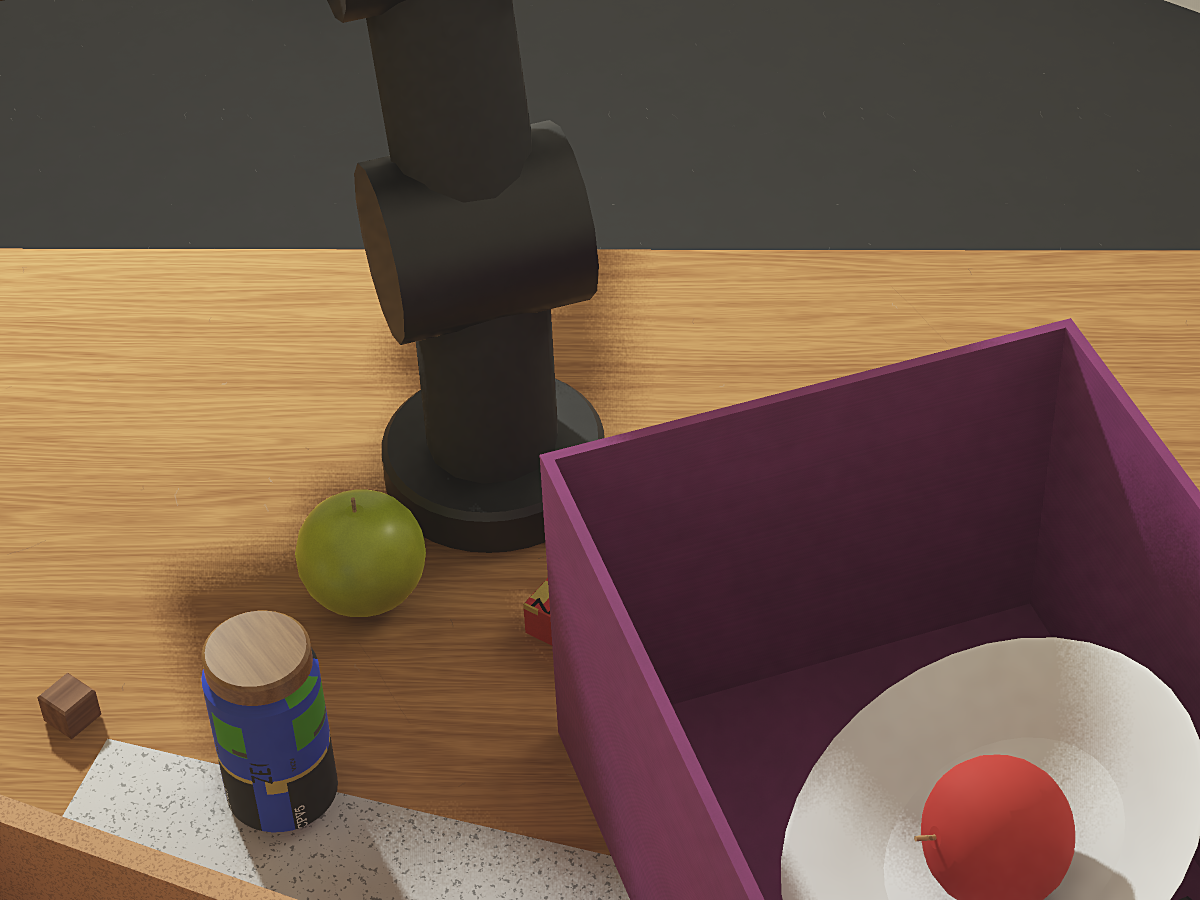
Q: distance camera the jar located at (269, 721)
Tell me briefly.
A: Close to 1.30 m.
Q: How far away does the cube located at (69, 705) sit from the point where this was shot? Tell me briefly.
A: It's about 1.42 m away.
Q: What depth would a depth sensor at the camera report for the point at (248, 757)? Tell me briefly.
A: The point at (248, 757) sits about 1.32 m away.
Q: Next, the distance between the point at (410, 142) and the jar located at (269, 721). Tell me briefly.
A: Estimated: 0.33 m.
Q: Find the depth of the point at (1064, 439). Tell me briefly.
A: Around 1.37 m.
Q: Please tell me the depth of the point at (410, 142) as seen from the camera. Tell me briefly.
A: 1.38 m.
Q: What distance separates the point at (795, 660) from the camera? Tell me briefly.
A: Close to 1.44 m.
